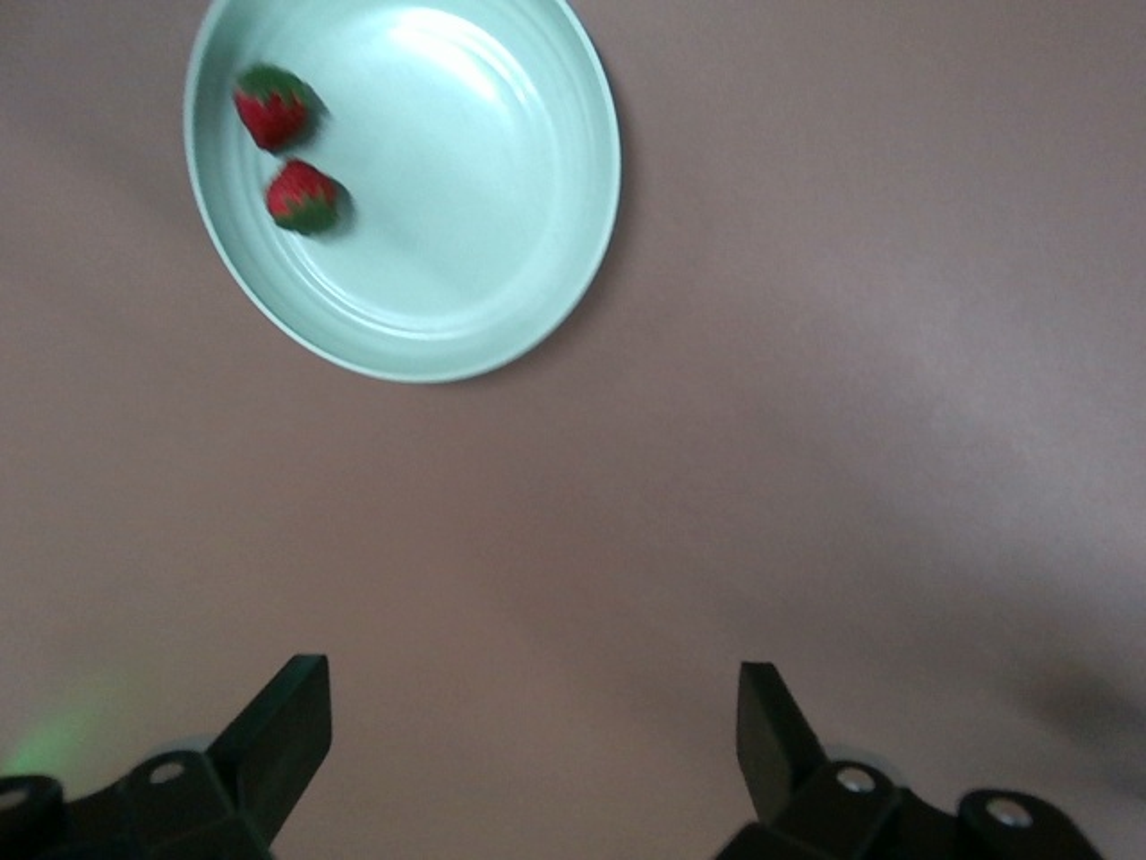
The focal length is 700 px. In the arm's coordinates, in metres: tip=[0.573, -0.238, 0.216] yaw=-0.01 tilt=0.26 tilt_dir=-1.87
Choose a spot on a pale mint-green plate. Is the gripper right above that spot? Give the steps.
Pale mint-green plate: pixel (468, 135)
Spot straight below the gripper: (589, 417)
Offset right in the picture ≈ -0.053 m
Offset up in the picture ≈ 0.140 m
Picture right, in the arm's axes = (cos(yaw), sin(yaw)) = (cos(-0.01), sin(-0.01)) = (1.000, -0.010)
Picture up, in the arm's axes = (-sin(yaw), cos(yaw)) = (0.010, 1.000)
Move = offset right × picture right + offset up × picture up = -0.053 × (1.000, -0.010) + 0.140 × (0.010, 1.000) = (-0.052, 0.141) m
New position = tip + move = (0.573, -0.238) + (-0.052, 0.141) = (0.521, -0.097) m
Distance to move = √((-0.052)² + 0.141²) = 0.150 m
Lined up (within 0.02 m)? 0.150 ≥ 0.02, so no
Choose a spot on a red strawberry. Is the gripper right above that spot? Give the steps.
Red strawberry: pixel (299, 196)
Spot straight below the gripper: (589, 417)
Offset right in the picture ≈ -0.127 m
Offset up in the picture ≈ 0.115 m
Picture right, in the arm's axes = (cos(yaw), sin(yaw)) = (cos(-0.01), sin(-0.01)) = (1.000, -0.010)
Picture up, in the arm's axes = (-sin(yaw), cos(yaw)) = (0.010, 1.000)
Move = offset right × picture right + offset up × picture up = -0.127 × (1.000, -0.010) + 0.115 × (0.010, 1.000) = (-0.126, 0.116) m
New position = tip + move = (0.573, -0.238) + (-0.126, 0.116) = (0.447, -0.122) m
Distance to move = √((-0.126)² + 0.116²) = 0.171 m
Lined up (within 0.02 m)? 0.171 ≥ 0.02, so no
